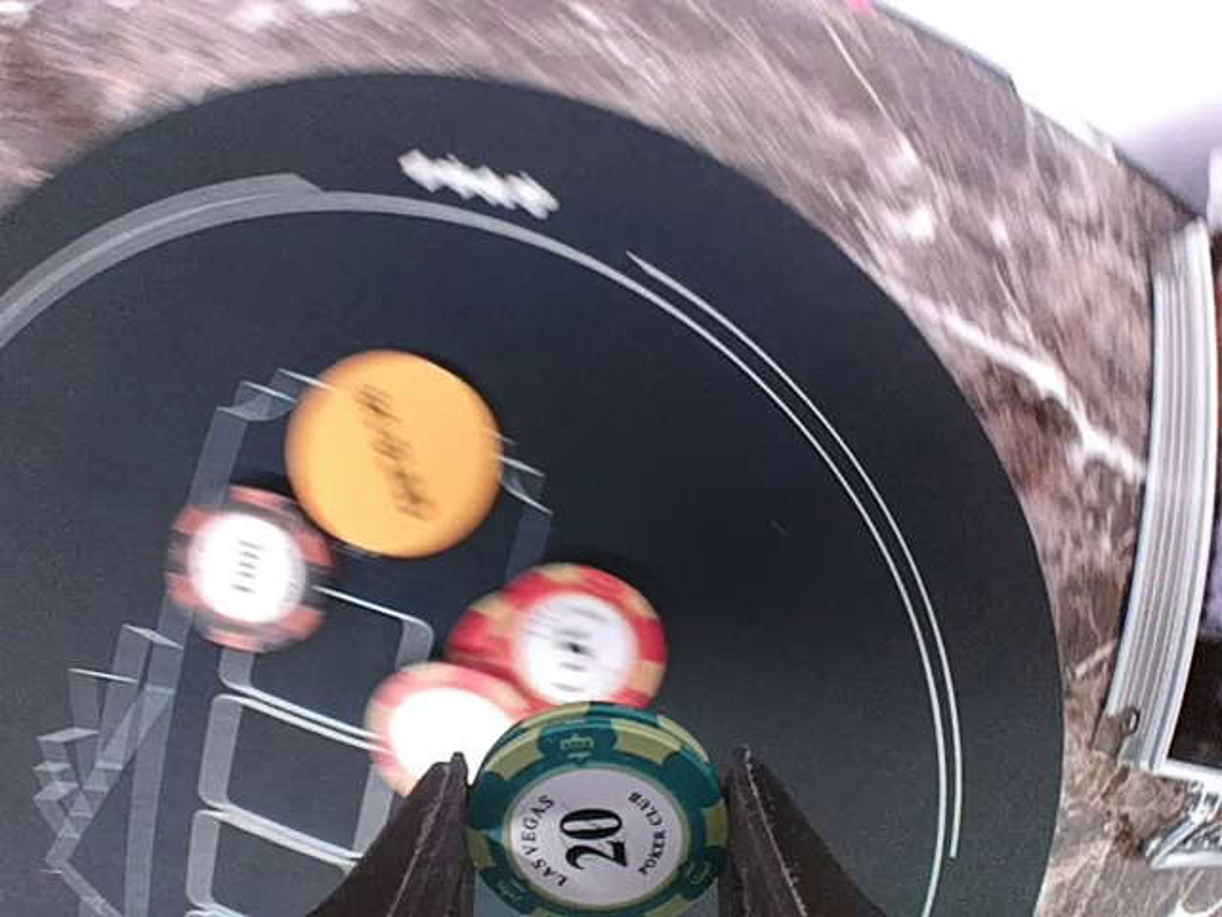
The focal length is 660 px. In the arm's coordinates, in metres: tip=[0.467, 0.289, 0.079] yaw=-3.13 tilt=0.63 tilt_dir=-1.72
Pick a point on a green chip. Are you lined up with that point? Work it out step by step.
Green chip: pixel (596, 812)
Where the gripper would land if lowered vertically: (596, 791)
Gap right in the image ≈ -0.001 m
Gap up in the image ≈ 0.000 m
Image right, in the arm's axes = (cos(yaw), sin(yaw)) = (cos(-3.13), sin(-3.13)) = (-1.000, -0.012)
Image up, in the arm's axes = (-sin(yaw), cos(yaw)) = (0.012, -1.000)
Move = gap right × image right + gap up × image up = -0.001 × (-1.000, -0.012) + 0.000 × (0.012, -1.000) = (0.001, 0.000) m
New position = tip + move = (0.467, 0.289) + (0.001, 0.000) = (0.468, 0.289) m
Length of the move = √(0.001² + 0.000²) = 0.001 m
Lined up (within 0.02 m)? 0.001 < 0.02, so yes
